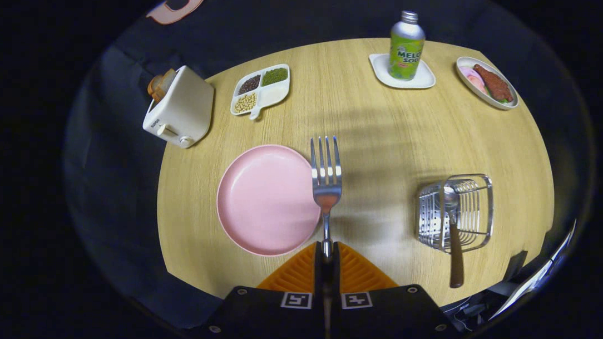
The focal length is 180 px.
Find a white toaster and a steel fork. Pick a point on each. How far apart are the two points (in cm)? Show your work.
White toaster: pixel (178, 118), depth ≈ 28.6 cm
Steel fork: pixel (331, 189), depth ≈ 14.5 cm
Offset in the image plane ≈ 36.6 cm
Depth offset = 28.6 - 14.5 = 14.1 cm
Total distance = sqrt(offset in the image plane^2 + depth offset^2) = sqrt(36.6^2 + 14.1^2) = 39.2 cm
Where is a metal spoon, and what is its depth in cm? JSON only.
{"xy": [450, 195], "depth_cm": 23.0}
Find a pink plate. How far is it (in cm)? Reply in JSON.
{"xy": [267, 209], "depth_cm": 29.5}
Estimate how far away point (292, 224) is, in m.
0.278
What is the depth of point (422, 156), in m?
0.274
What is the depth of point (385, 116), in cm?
30.9
